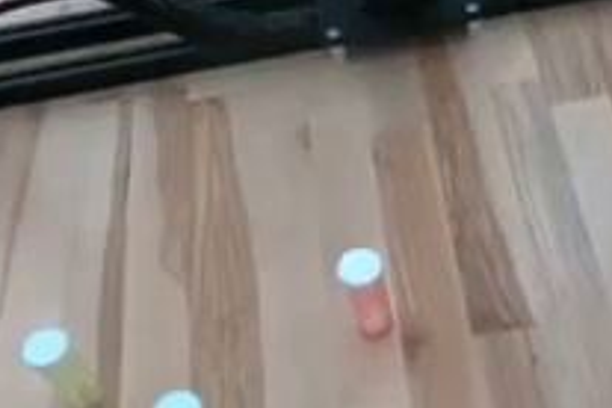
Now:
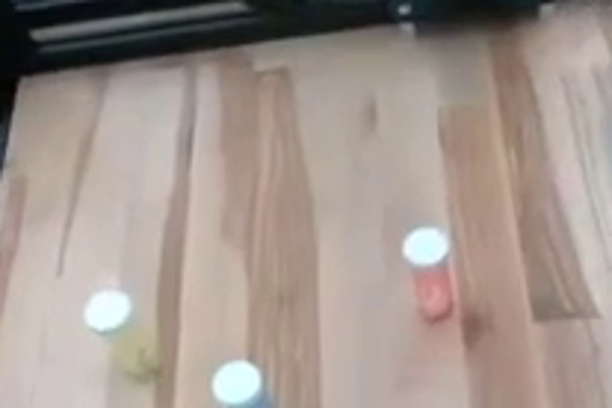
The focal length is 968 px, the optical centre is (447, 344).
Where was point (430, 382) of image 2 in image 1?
[372, 400]
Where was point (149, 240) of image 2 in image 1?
[88, 275]
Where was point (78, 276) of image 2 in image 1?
[18, 314]
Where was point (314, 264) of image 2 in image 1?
[254, 289]
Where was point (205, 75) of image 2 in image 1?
[139, 108]
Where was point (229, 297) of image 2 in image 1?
[170, 326]
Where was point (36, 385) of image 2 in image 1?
out of view
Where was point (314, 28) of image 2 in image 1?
[246, 55]
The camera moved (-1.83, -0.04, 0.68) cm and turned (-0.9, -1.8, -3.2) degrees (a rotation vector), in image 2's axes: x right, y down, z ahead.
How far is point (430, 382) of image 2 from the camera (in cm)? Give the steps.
Same point in image 1: (372, 400)
Lens distortion: small
Corrected for the turn = (372, 400) rotated by (0.9, 1.8, 3.2) degrees = (400, 381)
Shift in x = 400 - 430 = -30 px
Pixels from centre = 400 - 447 = -47 px
Depth = (focal length * move right - pixels from centre * move ahead) / shift = (968 * (-1.83) - (-47) * 0.68) / (-30) = (-1771.44 - (-31.96)) / (-30) = -1739.48 / (-30) = 58.0 cm
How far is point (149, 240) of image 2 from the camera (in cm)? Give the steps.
Same point in image 1: (88, 275)
Lens distortion: small
Corrected for the turn = (88, 275) rotated by (0.9, 1.8, 3.2) degrees = (126, 242)
Shift in x = 126 - 149 = -23 px
Pixels from centre = 126 - 447 = -321 px
Depth = (focal length * move right - pixels from centre * move ahead) / shift = (968 * (-1.83) - (-321) * 0.68) / (-23) = (-1771.44 - (-218.28)) / (-23) = -1553.16 / (-23) = 67.5 cm
